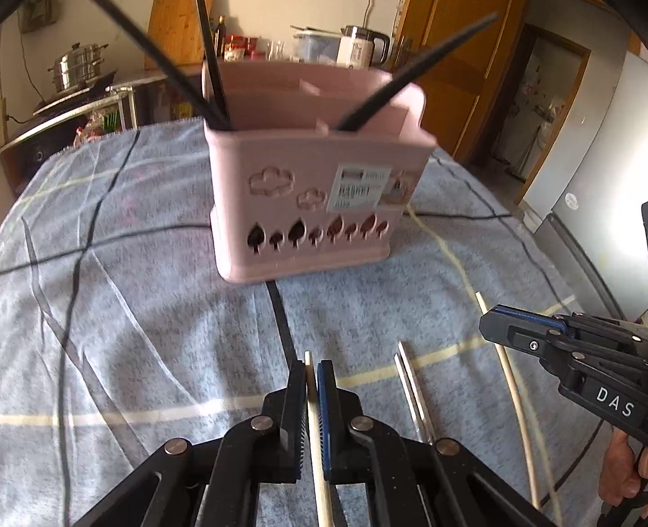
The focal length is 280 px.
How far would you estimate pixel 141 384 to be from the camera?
125mm

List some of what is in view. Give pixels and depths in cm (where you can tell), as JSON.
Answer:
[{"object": "steel pot", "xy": [76, 69]}, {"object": "pale wooden chopstick", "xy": [319, 454]}, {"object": "pink utensil holder", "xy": [308, 179], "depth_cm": 15.5}]

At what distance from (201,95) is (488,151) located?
11.500 feet

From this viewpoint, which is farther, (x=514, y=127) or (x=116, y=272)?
(x=514, y=127)

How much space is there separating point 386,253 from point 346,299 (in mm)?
63

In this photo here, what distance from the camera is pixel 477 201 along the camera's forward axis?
361mm

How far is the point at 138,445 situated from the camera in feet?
0.332

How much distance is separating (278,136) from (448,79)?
62.42 inches

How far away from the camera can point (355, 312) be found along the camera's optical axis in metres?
0.191

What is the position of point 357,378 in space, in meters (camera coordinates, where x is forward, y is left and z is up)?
(0.158, -0.021, -0.070)

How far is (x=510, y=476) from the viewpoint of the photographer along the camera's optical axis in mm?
118

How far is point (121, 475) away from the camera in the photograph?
85 mm

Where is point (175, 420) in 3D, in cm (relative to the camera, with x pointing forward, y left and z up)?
(11.8, 8.1, -8.4)

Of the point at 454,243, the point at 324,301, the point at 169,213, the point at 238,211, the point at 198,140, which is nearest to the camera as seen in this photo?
the point at 238,211

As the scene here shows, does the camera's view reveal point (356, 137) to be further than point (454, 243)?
No

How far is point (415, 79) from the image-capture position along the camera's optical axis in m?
0.119

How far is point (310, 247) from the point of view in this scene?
200 millimetres

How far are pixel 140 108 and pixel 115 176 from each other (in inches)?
38.86
